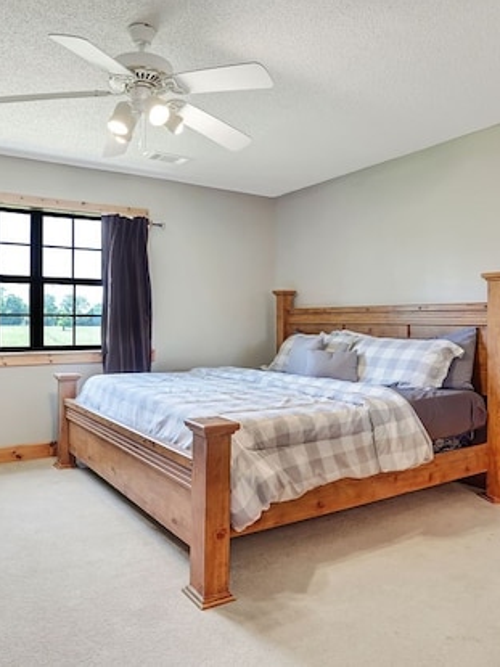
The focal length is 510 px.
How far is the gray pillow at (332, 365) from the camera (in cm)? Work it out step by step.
Opposite edges: (307, 363), (358, 366)
Real size ≈ 38.0 cm
Apparent size = √((358 - 307)² + (366 - 363)²) = 51 px
Depth = focal length × real size / apparent size = 510 × 38.0 / 51 = 380.0 cm
